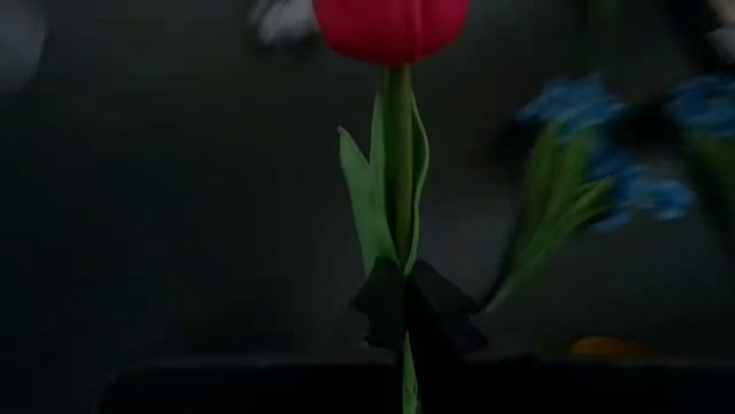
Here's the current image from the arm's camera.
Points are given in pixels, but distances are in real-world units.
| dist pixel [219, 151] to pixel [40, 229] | 116 millimeters |
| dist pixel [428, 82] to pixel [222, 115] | 200 millimeters |
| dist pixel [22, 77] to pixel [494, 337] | 326 millimeters |
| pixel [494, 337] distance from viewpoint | 61 millimeters |
